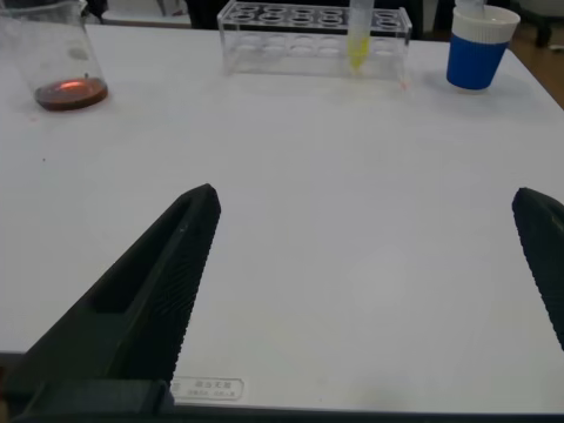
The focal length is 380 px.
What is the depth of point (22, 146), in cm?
37.3
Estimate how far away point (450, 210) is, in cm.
33.0
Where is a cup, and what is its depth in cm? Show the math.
Position in the image: (479, 39)
Opposite edges: (450, 44), (505, 50)
Size in the image = √((505 − 450)² + (50 − 44)²) = 55 px
True size ≈ 6.5 cm
Distance = focal length × true size ÷ size in the image = 380 × 6.5 ÷ 55 = 44.9 cm
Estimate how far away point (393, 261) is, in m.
0.286
